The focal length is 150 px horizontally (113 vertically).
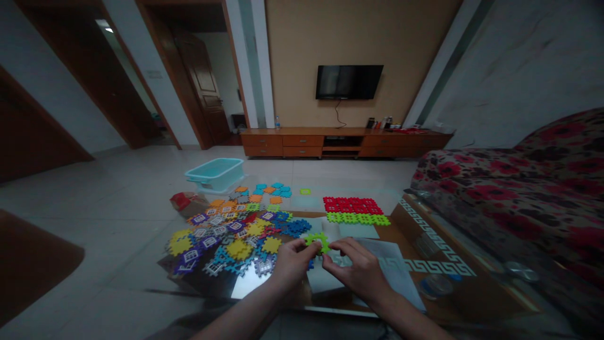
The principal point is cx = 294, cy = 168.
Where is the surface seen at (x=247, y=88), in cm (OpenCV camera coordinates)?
(-57.1, -129.5, 178.2)

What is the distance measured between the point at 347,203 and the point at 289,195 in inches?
10.23

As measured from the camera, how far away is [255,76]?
5.556 ft

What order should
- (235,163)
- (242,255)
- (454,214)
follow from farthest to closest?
(454,214), (235,163), (242,255)

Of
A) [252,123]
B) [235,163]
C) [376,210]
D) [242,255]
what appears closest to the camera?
[242,255]

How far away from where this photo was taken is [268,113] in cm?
197.7

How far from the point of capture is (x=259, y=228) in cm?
50.1

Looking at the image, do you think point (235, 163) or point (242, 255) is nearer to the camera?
point (242, 255)

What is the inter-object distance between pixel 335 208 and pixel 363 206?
12.0cm

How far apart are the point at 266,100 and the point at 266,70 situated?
382 mm

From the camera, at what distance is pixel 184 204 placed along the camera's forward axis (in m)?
1.015

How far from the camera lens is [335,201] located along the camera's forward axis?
64.1 cm

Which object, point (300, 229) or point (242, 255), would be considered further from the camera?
point (300, 229)

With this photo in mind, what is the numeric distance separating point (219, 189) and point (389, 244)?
0.939 m

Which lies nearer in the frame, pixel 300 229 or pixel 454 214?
pixel 300 229

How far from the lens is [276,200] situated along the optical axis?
0.650m

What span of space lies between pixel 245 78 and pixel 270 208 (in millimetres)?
1997

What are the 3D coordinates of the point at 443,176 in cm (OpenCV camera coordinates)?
(97.4, 6.4, 94.6)

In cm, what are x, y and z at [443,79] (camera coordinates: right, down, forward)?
(160.7, -126.8, 156.3)

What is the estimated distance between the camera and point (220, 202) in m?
0.651

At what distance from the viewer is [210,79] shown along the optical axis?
2.422m

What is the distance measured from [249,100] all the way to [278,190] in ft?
5.958

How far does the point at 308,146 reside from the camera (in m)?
1.810
